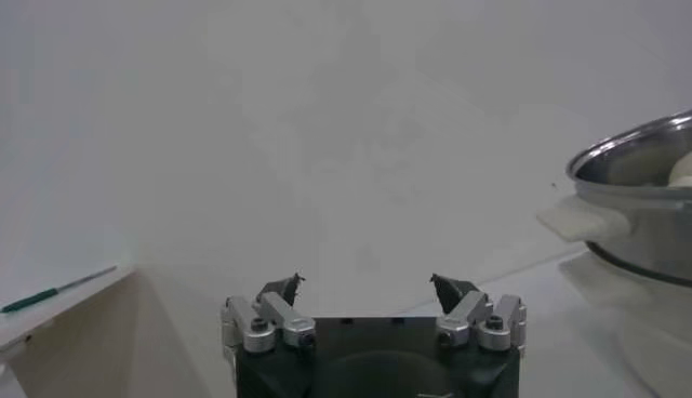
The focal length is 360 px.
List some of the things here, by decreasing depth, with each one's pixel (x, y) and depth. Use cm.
green screwdriver: [51, 292], 61.1 cm
silver metal pot: [623, 206], 28.0 cm

